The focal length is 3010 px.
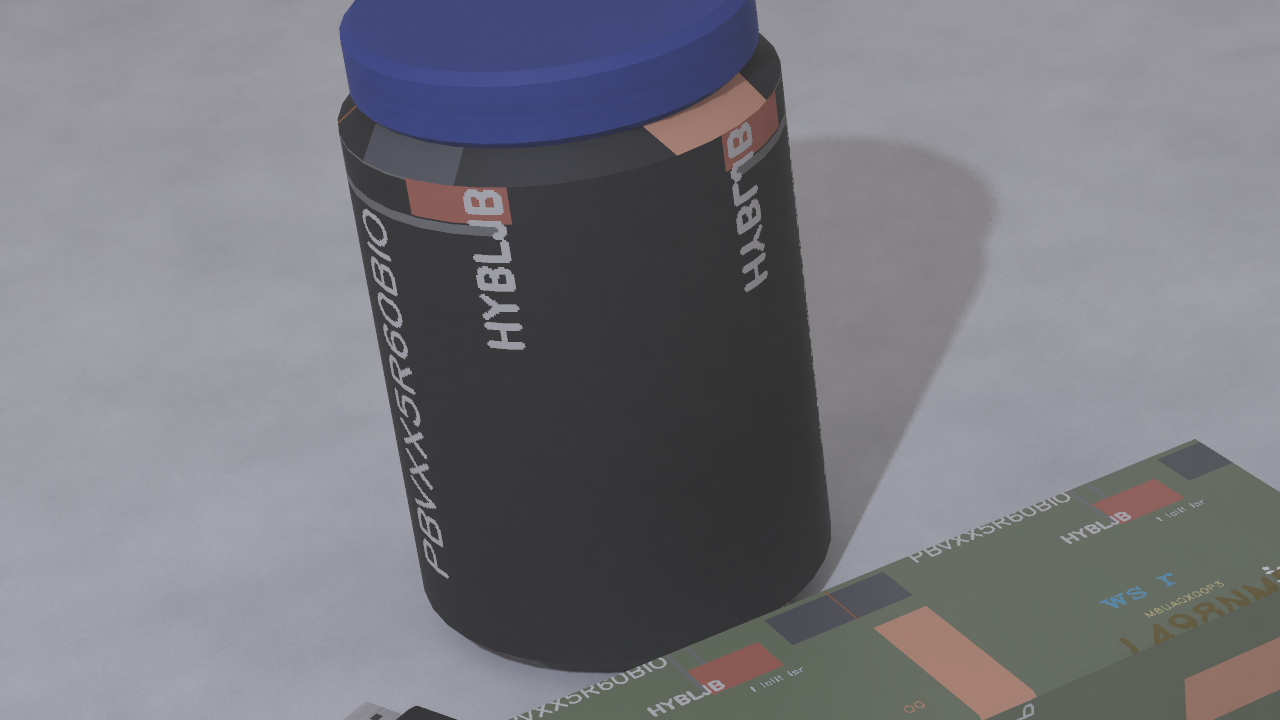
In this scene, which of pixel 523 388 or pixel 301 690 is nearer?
pixel 523 388

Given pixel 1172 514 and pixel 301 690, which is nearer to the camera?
pixel 1172 514

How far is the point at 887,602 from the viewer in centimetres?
53.3

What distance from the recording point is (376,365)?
71.4 cm

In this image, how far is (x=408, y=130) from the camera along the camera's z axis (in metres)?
0.541

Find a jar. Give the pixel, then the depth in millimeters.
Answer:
(588, 316), 545 millimeters

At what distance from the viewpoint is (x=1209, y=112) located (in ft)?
2.563

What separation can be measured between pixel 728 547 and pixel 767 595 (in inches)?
0.66

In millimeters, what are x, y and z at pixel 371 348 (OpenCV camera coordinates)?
(-65, -3, 722)

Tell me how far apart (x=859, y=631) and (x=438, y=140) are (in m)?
0.115

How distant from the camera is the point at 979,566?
0.539m

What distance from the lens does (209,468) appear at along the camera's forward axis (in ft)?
2.232

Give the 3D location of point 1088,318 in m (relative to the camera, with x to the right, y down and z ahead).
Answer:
(0.103, -0.010, 0.691)

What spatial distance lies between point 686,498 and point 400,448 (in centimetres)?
6.2

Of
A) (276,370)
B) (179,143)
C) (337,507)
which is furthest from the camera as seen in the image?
(179,143)

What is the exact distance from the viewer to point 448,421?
1.858 ft

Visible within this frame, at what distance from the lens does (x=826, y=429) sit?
26.04 inches

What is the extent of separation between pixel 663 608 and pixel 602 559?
0.016m
